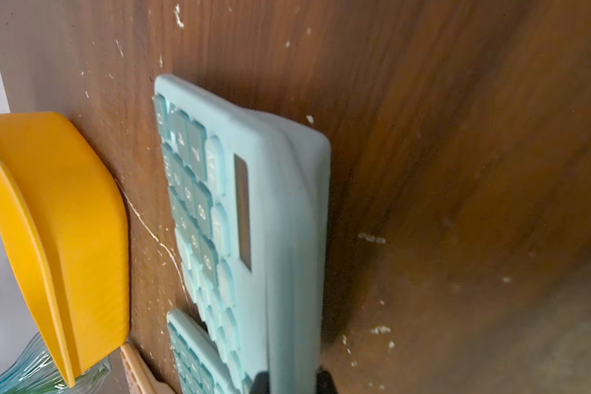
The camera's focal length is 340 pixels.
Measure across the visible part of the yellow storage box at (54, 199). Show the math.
Physical size: about 21.4 cm
Edge pixels: (26, 114), (107, 355)
Size in pixels = sqrt((107 - 26)^2 + (355 - 114)^2) = 254 px
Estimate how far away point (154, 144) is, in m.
0.207
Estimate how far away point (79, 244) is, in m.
0.242
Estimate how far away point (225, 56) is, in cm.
14.4
